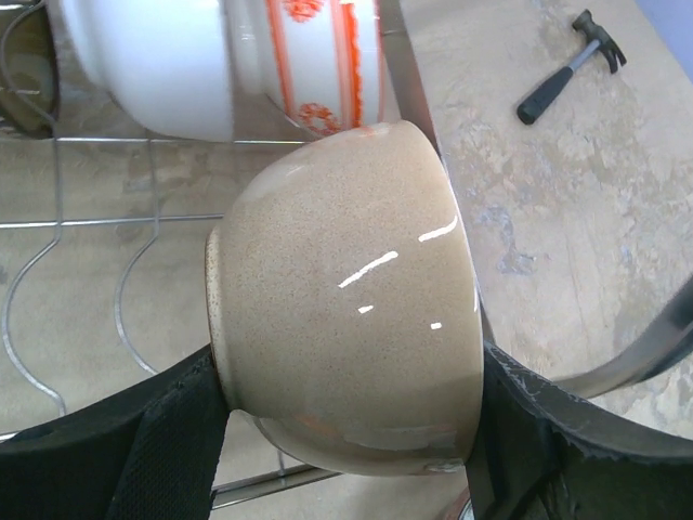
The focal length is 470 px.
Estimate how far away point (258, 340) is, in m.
0.10
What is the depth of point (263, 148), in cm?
29.0
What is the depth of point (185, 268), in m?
0.25
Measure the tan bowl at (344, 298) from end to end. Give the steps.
Actual span ≈ 8.5 cm
Edges: (321, 139), (364, 474)
Span in pixels = sqrt((364 - 321)^2 + (474 - 139)^2) = 338 px
